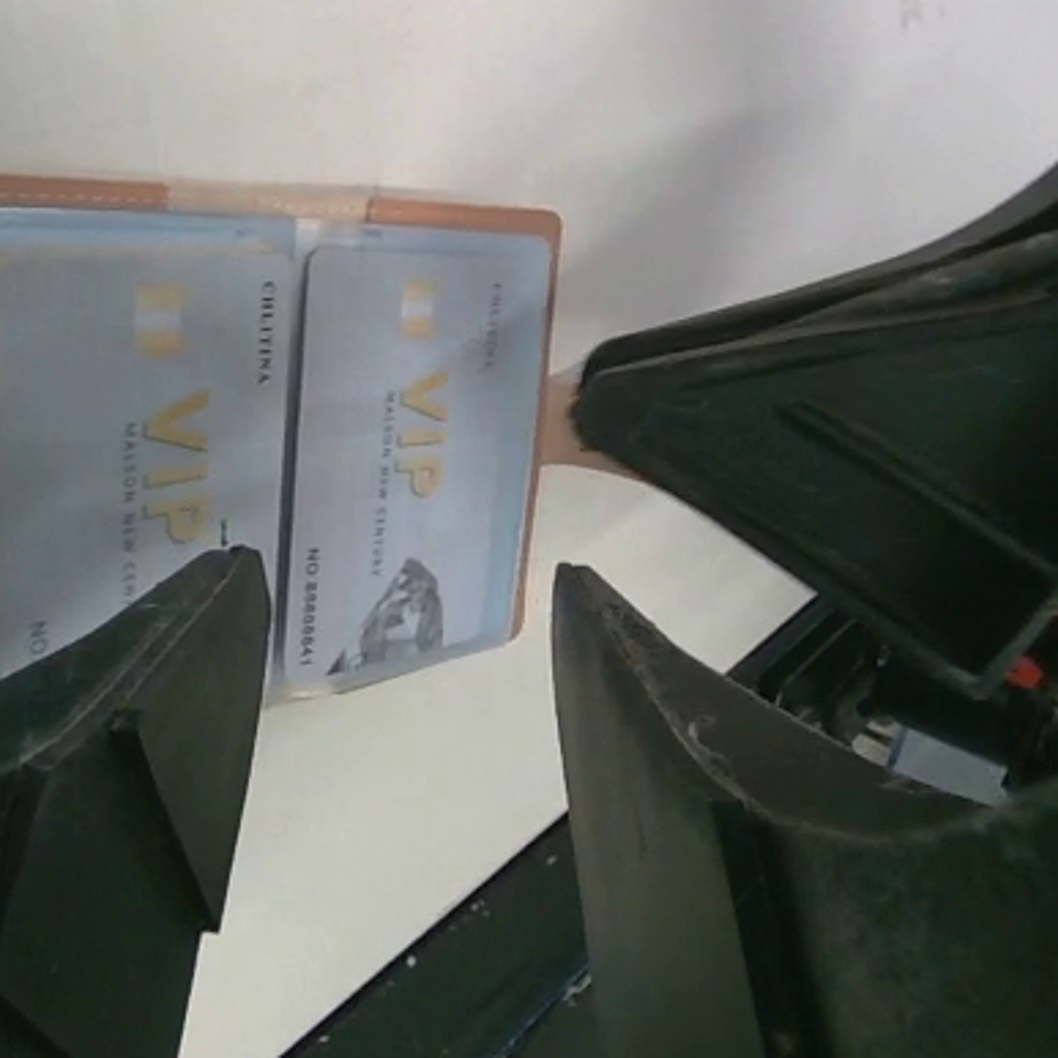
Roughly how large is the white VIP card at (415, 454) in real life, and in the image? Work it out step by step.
Physical size ≈ 9.4 cm
Opposite edges: (400, 672), (430, 249)
Size in the image = √((430 − 400)² + (672 − 249)²) = 424 px
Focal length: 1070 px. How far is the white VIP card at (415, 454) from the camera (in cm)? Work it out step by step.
Depth = focal length × physical size ÷ size in the image = 1070 × 9.4 ÷ 424 = 23.7 cm
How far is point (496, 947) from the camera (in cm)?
31.2
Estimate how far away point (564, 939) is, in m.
0.337
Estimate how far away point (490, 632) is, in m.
0.265
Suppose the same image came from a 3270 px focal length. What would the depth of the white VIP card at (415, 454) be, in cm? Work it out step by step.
Depth = focal length × physical size ÷ size in the image = 3270 × 9.4 ÷ 424 = 72.5 cm
